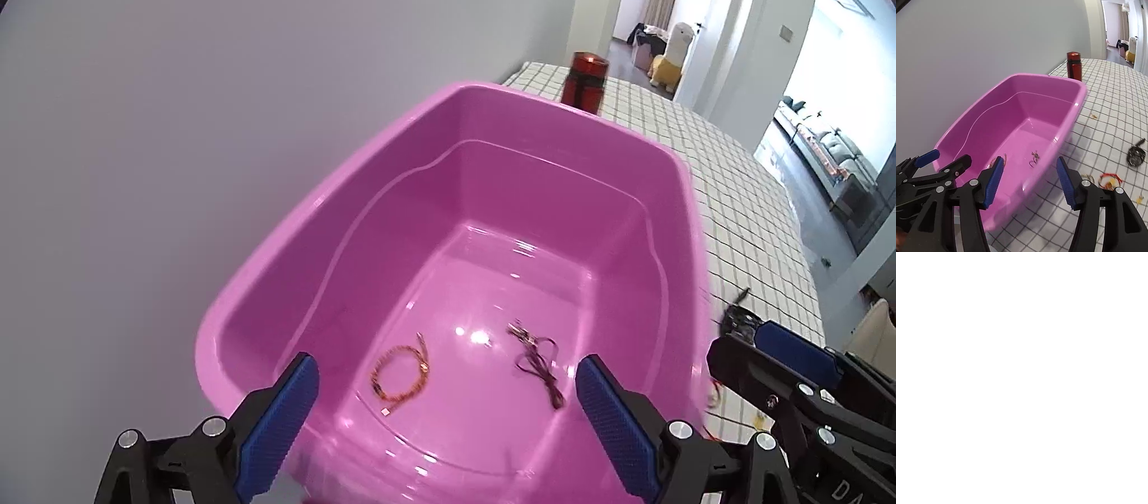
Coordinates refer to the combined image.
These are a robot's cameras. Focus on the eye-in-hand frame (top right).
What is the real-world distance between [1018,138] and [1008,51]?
362 millimetres

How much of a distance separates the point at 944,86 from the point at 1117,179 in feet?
1.910

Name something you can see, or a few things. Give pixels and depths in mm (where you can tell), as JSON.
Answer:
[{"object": "black watch", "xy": [1135, 154]}, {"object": "tablecloth", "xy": [1116, 108], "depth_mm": 385}, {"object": "red bottle", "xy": [1074, 65], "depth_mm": 440}, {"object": "pink plastic tub", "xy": [975, 108], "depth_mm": 308}]

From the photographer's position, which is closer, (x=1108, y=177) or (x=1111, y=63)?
(x=1108, y=177)

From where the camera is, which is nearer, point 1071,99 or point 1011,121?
point 1071,99

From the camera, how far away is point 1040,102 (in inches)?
14.85

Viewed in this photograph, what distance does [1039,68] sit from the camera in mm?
619

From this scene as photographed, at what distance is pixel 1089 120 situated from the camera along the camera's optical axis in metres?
0.391

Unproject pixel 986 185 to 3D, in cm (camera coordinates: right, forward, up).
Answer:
(-2.7, 7.7, -4.3)

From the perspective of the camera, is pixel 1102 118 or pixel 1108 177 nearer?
pixel 1108 177

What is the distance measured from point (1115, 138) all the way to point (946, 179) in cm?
44.9

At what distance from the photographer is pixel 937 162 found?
210mm

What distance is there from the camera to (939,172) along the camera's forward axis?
10.2 centimetres

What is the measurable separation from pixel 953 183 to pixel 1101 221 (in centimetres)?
33.4

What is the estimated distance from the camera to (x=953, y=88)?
1.064 feet

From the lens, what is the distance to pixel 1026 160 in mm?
356

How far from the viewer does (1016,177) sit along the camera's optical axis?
1.081 feet

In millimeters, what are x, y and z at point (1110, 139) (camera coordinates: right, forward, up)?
(294, 315, -42)
